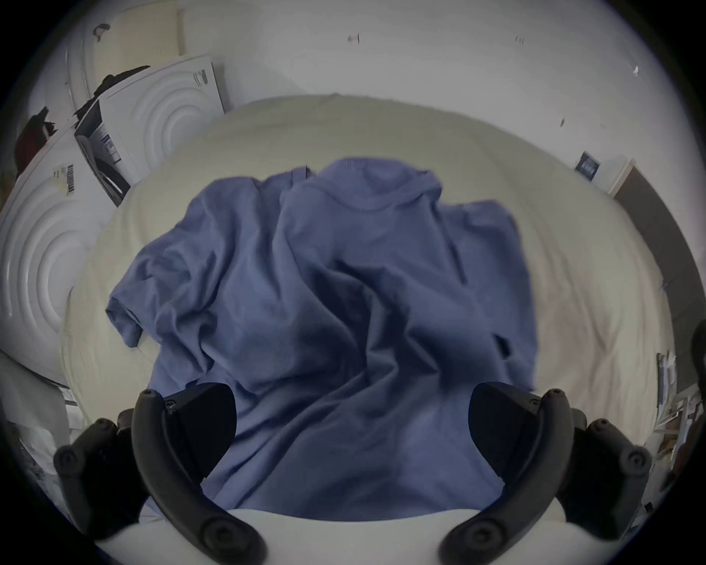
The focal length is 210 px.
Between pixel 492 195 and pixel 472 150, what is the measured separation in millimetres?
132

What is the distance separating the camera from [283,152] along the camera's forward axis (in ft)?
0.846

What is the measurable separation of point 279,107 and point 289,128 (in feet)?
0.682

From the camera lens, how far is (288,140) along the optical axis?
0.278 meters

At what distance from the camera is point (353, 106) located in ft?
1.214

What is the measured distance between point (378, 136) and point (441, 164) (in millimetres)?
114

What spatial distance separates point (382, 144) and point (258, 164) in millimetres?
181

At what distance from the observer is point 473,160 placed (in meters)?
0.252

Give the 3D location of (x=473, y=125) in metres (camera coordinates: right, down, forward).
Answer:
(0.285, -0.374, 0.348)

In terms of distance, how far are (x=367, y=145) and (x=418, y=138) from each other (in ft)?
0.310

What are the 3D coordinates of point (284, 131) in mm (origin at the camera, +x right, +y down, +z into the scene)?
(-125, -273, 300)

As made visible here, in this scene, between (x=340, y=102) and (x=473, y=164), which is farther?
(x=340, y=102)

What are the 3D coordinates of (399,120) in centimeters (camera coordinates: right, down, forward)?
(9.0, -31.9, 32.2)

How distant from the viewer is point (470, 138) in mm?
296

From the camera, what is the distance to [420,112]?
0.360m

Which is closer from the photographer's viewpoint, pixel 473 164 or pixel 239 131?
pixel 473 164

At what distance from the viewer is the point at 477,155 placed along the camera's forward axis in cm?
26.1

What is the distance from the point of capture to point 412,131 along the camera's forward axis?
11.46 inches

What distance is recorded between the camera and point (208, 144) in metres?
0.318

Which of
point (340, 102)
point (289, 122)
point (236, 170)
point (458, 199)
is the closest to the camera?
point (458, 199)

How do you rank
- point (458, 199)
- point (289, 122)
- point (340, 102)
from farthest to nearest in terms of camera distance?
point (340, 102), point (289, 122), point (458, 199)

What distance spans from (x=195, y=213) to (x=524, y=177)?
492 millimetres

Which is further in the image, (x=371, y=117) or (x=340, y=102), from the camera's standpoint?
(x=340, y=102)
